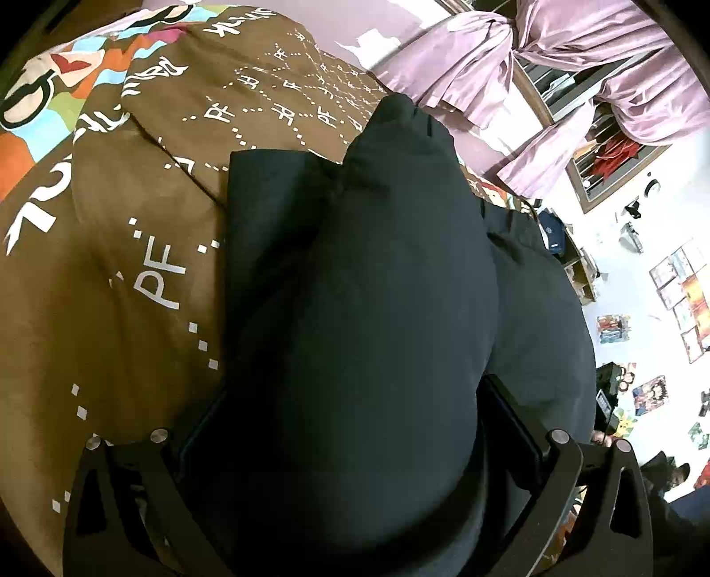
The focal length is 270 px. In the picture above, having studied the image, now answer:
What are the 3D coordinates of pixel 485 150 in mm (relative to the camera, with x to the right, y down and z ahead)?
(604, -685, 1026)

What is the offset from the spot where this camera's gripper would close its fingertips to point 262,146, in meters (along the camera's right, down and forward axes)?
(-0.079, -0.163, 0.065)

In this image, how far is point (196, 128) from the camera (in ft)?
0.540

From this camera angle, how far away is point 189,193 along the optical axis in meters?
0.139

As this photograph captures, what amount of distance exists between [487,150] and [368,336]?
1.322 metres

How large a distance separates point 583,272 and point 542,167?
86.2 centimetres

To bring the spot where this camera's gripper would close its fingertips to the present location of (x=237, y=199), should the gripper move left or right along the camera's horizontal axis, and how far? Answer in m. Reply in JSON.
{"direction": "left", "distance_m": 0.066}

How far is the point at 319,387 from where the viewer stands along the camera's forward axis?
0.229 ft

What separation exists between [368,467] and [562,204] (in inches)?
74.64

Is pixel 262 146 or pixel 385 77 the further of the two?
pixel 385 77

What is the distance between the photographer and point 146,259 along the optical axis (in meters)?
0.108

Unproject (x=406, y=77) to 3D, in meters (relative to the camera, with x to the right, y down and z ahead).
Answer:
(0.175, -0.761, 0.701)

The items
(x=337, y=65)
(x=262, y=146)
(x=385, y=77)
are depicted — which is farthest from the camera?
(x=385, y=77)

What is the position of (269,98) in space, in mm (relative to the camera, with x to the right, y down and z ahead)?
(-98, -225, 235)

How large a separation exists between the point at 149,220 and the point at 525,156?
1.405 metres

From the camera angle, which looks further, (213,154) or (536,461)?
(213,154)

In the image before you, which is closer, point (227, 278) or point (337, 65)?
point (227, 278)

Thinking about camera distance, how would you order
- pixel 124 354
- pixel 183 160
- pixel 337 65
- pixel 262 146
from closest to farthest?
pixel 124 354, pixel 183 160, pixel 262 146, pixel 337 65

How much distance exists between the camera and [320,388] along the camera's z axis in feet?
0.228

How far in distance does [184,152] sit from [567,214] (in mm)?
2009

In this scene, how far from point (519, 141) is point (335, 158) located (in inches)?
47.83

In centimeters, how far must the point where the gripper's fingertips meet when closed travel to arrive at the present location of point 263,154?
13.9

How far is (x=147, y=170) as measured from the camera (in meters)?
0.129

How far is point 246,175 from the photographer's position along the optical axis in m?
0.140

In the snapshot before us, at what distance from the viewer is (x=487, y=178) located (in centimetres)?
114.6

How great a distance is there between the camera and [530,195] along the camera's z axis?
1139 mm

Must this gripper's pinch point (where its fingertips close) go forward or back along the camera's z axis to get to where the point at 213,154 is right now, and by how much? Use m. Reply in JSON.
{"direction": "forward", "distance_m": 0.031}
